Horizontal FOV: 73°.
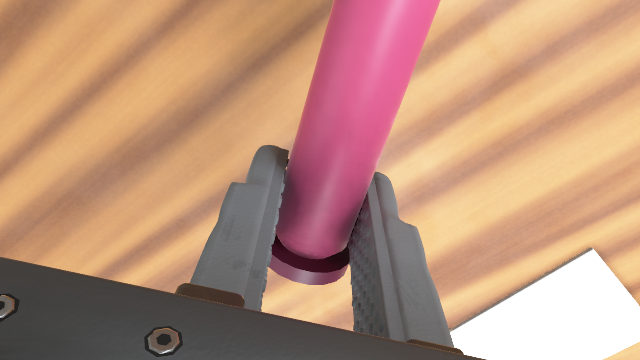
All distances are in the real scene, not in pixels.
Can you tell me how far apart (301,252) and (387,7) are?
73 mm

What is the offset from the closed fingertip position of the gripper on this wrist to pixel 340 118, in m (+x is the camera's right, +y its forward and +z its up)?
(0.006, -0.040, 0.017)

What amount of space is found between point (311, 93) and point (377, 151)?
24mm

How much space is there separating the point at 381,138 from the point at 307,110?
0.022 meters

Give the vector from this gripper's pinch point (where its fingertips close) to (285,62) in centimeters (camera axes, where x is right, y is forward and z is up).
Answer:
(-1.6, 5.2, 5.6)

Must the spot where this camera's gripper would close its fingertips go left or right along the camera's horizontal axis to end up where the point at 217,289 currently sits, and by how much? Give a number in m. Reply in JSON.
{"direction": "left", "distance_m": 0.018}

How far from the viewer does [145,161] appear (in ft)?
0.756

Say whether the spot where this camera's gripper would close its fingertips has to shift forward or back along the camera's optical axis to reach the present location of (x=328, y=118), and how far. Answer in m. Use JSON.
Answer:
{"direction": "back", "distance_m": 0.038}

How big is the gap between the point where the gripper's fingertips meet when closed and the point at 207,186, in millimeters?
104

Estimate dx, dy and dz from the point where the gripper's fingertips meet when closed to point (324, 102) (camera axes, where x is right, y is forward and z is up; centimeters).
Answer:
(0.1, -3.9, 2.2)

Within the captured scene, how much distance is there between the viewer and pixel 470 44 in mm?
199

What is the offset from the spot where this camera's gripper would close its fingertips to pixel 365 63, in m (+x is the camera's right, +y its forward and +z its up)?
(0.011, -0.046, 0.030)

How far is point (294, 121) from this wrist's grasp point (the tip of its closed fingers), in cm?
7.3

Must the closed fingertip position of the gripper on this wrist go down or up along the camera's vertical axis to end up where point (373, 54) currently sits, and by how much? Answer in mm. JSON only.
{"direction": "up", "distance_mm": 32}

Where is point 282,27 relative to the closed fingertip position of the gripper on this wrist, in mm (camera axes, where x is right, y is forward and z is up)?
(-17, 44, 70)

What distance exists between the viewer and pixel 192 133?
0.222m

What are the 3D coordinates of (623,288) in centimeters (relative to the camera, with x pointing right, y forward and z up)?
(18.3, 26.2, -6.6)

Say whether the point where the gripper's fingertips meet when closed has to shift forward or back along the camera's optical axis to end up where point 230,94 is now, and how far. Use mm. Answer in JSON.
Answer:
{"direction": "forward", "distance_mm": 59}

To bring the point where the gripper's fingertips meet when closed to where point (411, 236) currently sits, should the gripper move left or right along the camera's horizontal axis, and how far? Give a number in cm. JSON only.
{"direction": "right", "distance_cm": 2.5}

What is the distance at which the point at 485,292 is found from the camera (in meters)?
0.269
